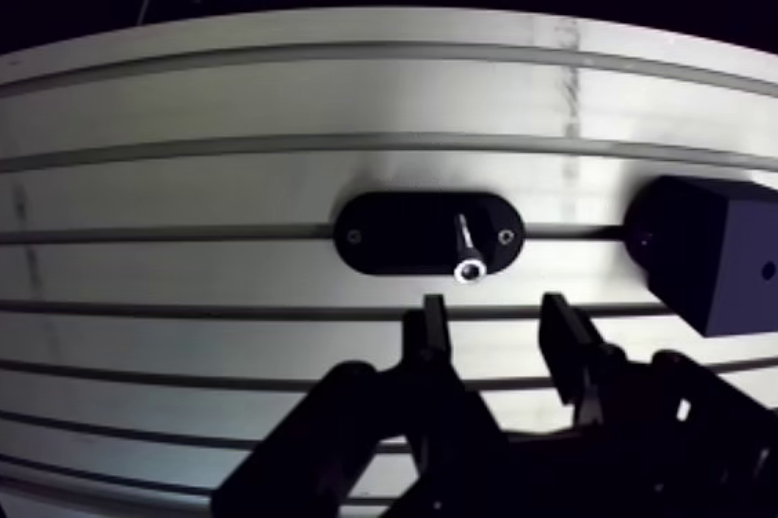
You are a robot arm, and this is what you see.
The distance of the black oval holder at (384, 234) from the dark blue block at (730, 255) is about 7.2 inches.
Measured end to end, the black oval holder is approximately 4.1 inches.
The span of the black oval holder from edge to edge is 1.7 inches.
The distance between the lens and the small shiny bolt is 9.8 inches.
